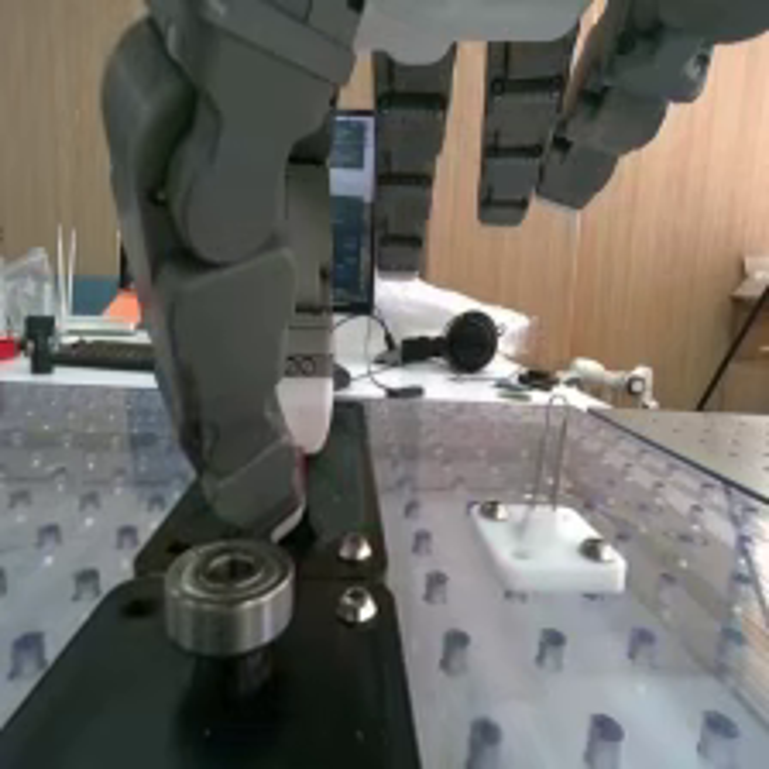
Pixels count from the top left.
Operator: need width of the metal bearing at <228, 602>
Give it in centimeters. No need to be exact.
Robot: ~2cm.
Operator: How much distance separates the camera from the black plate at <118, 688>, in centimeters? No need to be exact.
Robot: ~8cm.
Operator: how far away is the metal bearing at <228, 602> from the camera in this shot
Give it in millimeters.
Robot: ~81mm.
